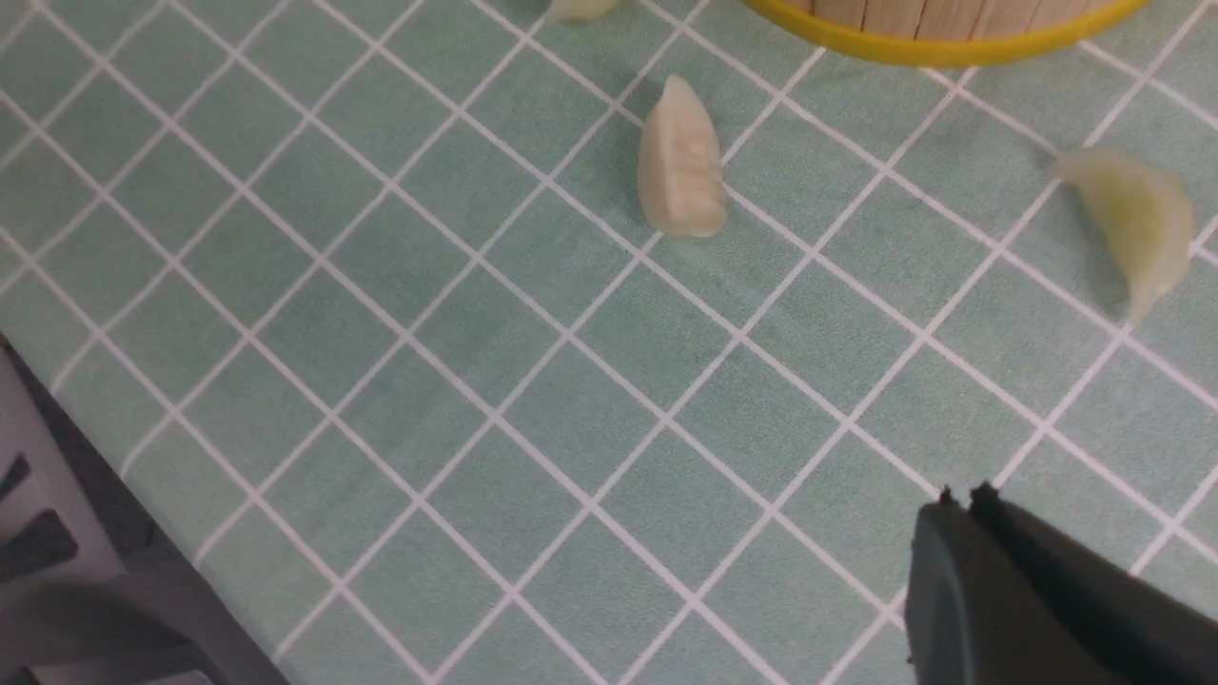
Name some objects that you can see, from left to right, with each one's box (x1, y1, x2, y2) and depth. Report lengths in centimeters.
garlic clove: [638, 75, 726, 237], 30.0 cm
garlic clove: [1054, 149, 1194, 324], 27.4 cm

